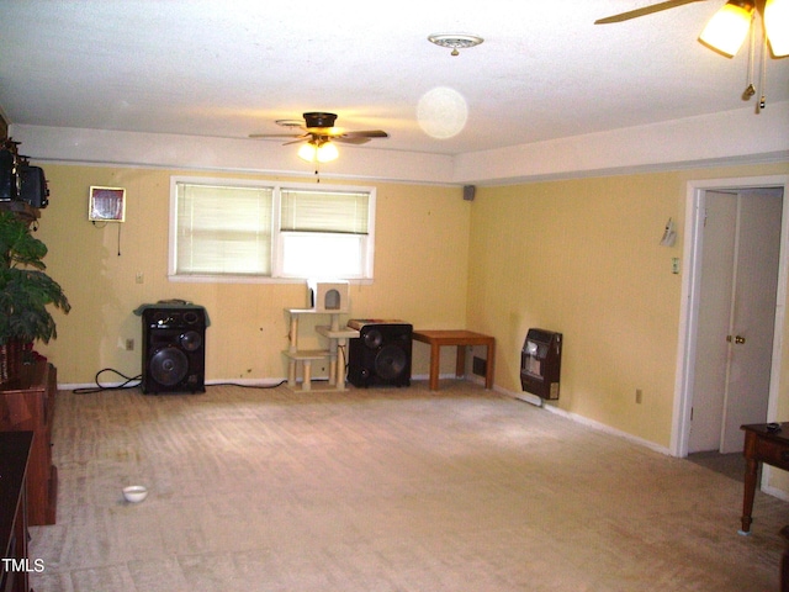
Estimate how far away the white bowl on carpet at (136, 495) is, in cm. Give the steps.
Edges: (122, 493), (147, 493)
Actual size ≈ 14.2 cm
Apparent size = 147 - 122 = 25 px
Focal length ≈ 780 px
Depth = focal length * actual size / apparent size = 780 * 14.2 / 25 = 443.0 cm
